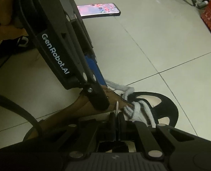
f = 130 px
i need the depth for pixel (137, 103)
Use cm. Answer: Approx. 17.2 centimeters
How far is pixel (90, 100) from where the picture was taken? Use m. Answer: Approx. 0.154 meters
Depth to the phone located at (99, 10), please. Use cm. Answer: Approx. 38.4 centimeters
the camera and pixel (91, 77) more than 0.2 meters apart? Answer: No
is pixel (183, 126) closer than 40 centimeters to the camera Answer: Yes
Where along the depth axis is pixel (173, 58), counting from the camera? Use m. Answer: Approx. 0.331 meters
